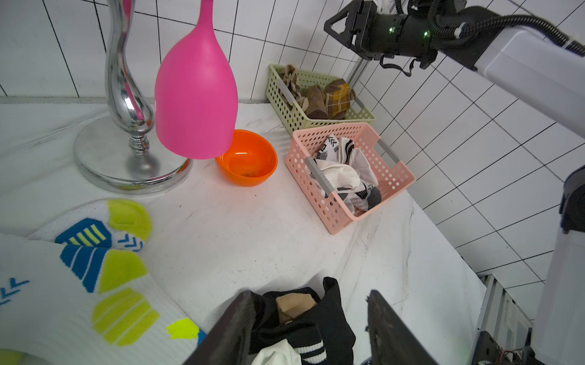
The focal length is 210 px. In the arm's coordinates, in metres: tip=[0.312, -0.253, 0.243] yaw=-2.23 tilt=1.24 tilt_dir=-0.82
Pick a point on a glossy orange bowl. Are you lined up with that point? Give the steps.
Glossy orange bowl: pixel (246, 161)
Spot straight below the gripper: (222, 348)
Gap right in the picture ≈ -0.027 m (measured parallel to the ground, though from here the point appears right of the landing spot)
Gap up in the picture ≈ 0.275 m
Picture right, in the arm's axes = (cos(yaw), sin(yaw)) = (cos(-2.23), sin(-2.23)) = (-0.612, -0.790)
Picture up, in the arm's axes = (-sin(yaw), cos(yaw)) = (0.790, -0.612)
Move = gap right × picture right + gap up × picture up = -0.027 × (-0.612, -0.790) + 0.275 × (0.790, -0.612) = (0.234, -0.147) m
Target = tip + move = (0.312, -0.253) + (0.234, -0.147) = (0.546, -0.400) m
Length of the move = √(0.234² + (-0.147)²) = 0.276 m
Lined up (within 0.02 m)? 0.276 ≥ 0.02, so no
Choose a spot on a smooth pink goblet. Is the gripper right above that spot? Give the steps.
Smooth pink goblet: pixel (196, 94)
Spot straight below the gripper: (222, 348)
Gap right in the picture ≈ -0.095 m
Gap up in the picture ≈ 0.155 m
Picture right, in the arm's axes = (cos(yaw), sin(yaw)) = (cos(-2.23), sin(-2.23)) = (-0.612, -0.790)
Picture up, in the arm's axes = (-sin(yaw), cos(yaw)) = (0.790, -0.612)
Move = gap right × picture right + gap up × picture up = -0.095 × (-0.612, -0.790) + 0.155 × (0.790, -0.612) = (0.181, -0.020) m
Target = tip + move = (0.312, -0.253) + (0.181, -0.020) = (0.493, -0.273) m
Length of the move = √(0.181² + (-0.020)²) = 0.182 m
Lined up (within 0.02 m)? 0.182 ≥ 0.02, so no
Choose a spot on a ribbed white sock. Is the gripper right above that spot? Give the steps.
Ribbed white sock: pixel (94, 300)
Spot straight below the gripper: (222, 348)
Gap right in the picture ≈ -0.139 m
Gap up in the picture ≈ 0.030 m
Picture right, in the arm's axes = (cos(yaw), sin(yaw)) = (cos(-2.23), sin(-2.23)) = (-0.612, -0.790)
Picture up, in the arm's axes = (-sin(yaw), cos(yaw)) = (0.790, -0.612)
Move = gap right × picture right + gap up × picture up = -0.139 × (-0.612, -0.790) + 0.030 × (0.790, -0.612) = (0.109, 0.091) m
Target = tip + move = (0.312, -0.253) + (0.109, 0.091) = (0.421, -0.162) m
Length of the move = √(0.109² + 0.091²) = 0.142 m
Lined up (within 0.02 m)? 0.142 ≥ 0.02, so no
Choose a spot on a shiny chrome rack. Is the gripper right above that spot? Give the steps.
Shiny chrome rack: pixel (126, 127)
Spot straight below the gripper: (222, 348)
Gap right in the picture ≈ -0.192 m
Gap up in the picture ≈ 0.210 m
Picture right, in the arm's axes = (cos(yaw), sin(yaw)) = (cos(-2.23), sin(-2.23)) = (-0.612, -0.790)
Picture up, in the arm's axes = (-sin(yaw), cos(yaw)) = (0.790, -0.612)
Move = gap right × picture right + gap up × picture up = -0.192 × (-0.612, -0.790) + 0.210 × (0.790, -0.612) = (0.283, 0.023) m
Target = tip + move = (0.312, -0.253) + (0.283, 0.023) = (0.595, -0.230) m
Length of the move = √(0.283² + 0.023²) = 0.284 m
Lined up (within 0.02 m)? 0.284 ≥ 0.02, so no
